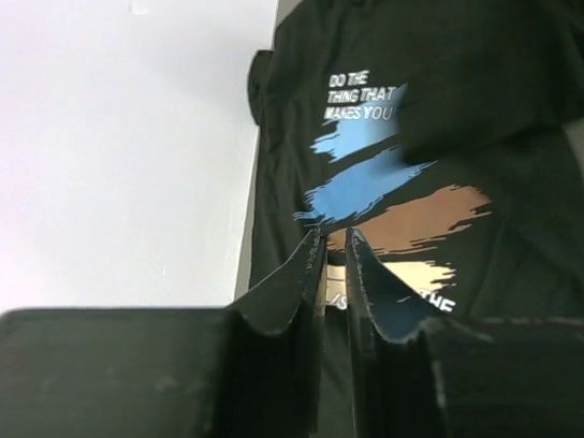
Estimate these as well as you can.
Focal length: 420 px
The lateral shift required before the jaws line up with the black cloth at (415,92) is 66 millimetres right.
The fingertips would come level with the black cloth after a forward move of 197 millimetres.
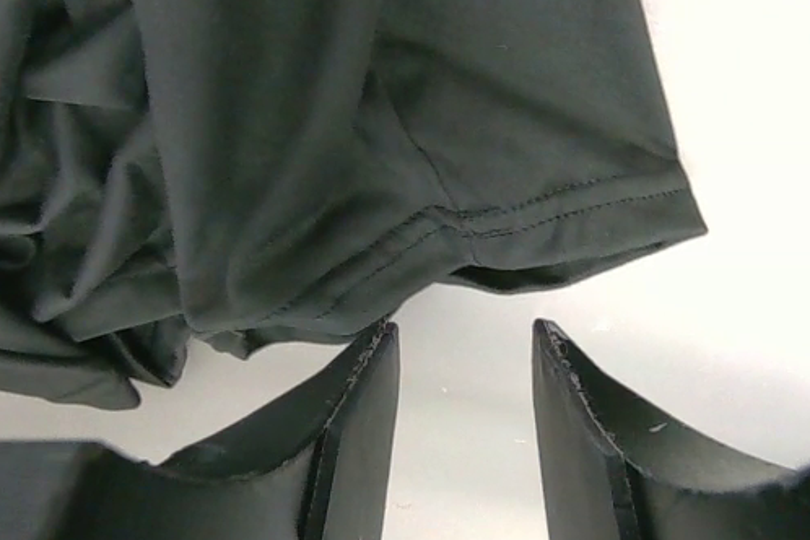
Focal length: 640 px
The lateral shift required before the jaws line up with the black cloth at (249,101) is 50 millimetres left.
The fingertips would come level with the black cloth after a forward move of 39 millimetres.
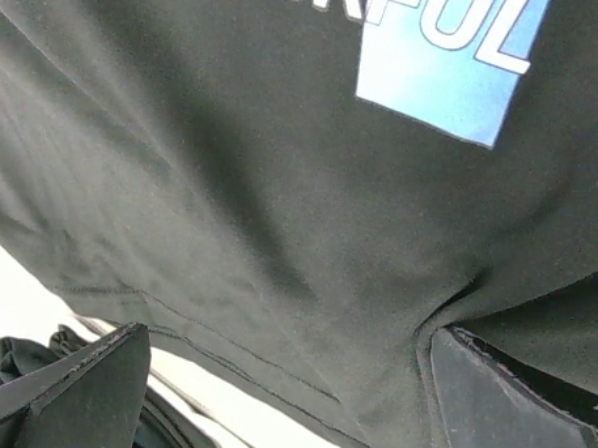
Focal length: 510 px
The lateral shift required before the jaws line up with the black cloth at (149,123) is 37 millimetres left.
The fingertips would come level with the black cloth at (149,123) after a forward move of 34 millimetres.
